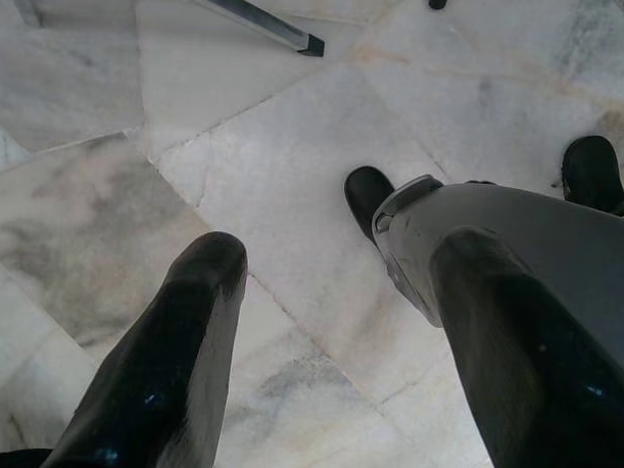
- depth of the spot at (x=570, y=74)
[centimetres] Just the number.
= 56.3
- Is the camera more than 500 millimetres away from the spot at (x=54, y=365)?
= Yes
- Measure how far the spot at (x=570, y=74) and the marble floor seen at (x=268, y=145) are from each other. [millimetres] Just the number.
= 433
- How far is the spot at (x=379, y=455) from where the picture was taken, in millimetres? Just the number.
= 643
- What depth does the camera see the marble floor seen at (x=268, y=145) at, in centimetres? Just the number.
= 58.4
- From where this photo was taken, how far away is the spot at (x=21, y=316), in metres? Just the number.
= 0.632
